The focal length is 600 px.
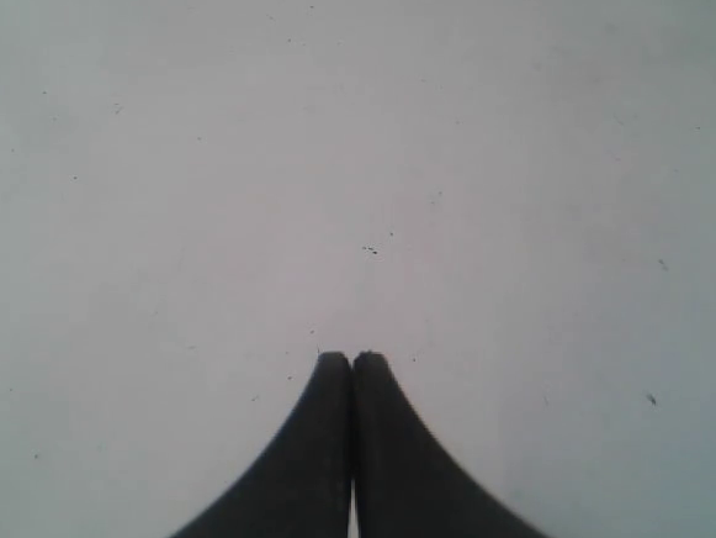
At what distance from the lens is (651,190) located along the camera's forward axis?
31.6cm

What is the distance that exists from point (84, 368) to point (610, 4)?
44.0cm

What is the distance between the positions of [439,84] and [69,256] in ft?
0.819

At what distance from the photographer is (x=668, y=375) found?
0.793 feet

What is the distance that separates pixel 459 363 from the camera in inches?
9.94

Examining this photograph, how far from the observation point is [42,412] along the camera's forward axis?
0.252 m

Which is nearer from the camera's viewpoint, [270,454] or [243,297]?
[270,454]

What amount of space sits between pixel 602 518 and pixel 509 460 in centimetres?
3.3

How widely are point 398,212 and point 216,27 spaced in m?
0.259

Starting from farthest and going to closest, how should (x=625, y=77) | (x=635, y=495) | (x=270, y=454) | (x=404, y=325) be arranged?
1. (x=625, y=77)
2. (x=404, y=325)
3. (x=635, y=495)
4. (x=270, y=454)

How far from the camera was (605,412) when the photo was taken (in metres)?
0.233

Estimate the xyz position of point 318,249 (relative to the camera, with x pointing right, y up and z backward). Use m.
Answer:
(-0.020, 0.010, -0.304)

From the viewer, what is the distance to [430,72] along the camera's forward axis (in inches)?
16.14

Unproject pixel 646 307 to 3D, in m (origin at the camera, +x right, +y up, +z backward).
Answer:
(0.123, -0.016, -0.265)

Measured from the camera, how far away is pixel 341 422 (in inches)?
3.56

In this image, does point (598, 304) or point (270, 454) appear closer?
point (270, 454)

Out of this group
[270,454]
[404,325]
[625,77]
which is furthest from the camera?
[625,77]

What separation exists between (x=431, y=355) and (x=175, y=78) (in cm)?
29.0

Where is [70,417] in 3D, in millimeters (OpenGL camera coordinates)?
(-117, -60, -250)

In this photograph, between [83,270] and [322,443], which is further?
[83,270]

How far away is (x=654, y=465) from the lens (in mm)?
218

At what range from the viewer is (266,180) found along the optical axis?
0.345m

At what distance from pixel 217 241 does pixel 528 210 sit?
0.161 metres
